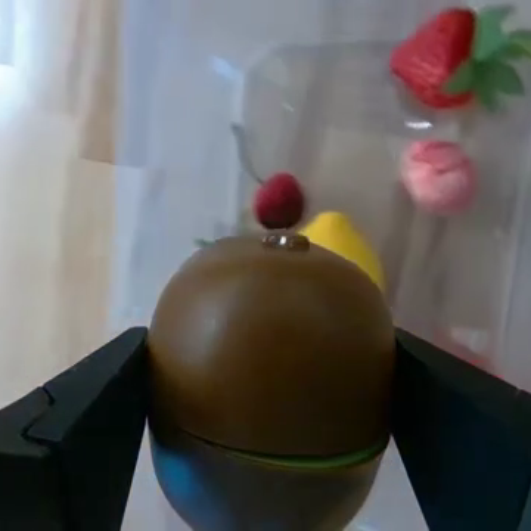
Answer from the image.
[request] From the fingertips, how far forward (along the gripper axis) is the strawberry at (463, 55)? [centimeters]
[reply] 7.8
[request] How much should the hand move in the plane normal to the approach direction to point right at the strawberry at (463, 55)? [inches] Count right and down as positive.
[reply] [2.7, -2.7]
